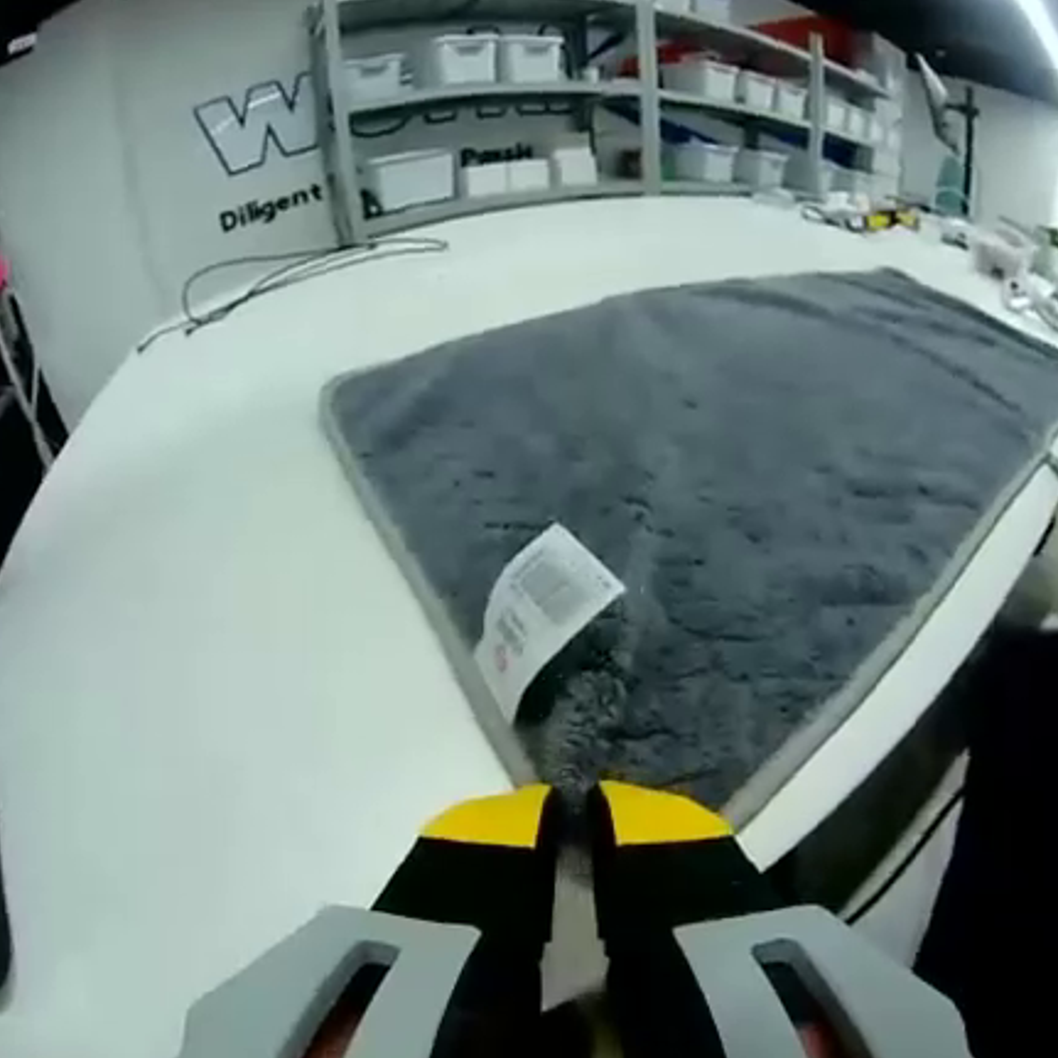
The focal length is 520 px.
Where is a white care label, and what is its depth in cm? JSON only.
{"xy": [553, 585], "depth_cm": 14.2}
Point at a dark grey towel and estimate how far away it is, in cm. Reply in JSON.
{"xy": [789, 455], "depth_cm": 22.5}
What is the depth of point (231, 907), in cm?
10.0
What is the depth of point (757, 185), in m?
2.54
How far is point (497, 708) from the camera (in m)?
0.15
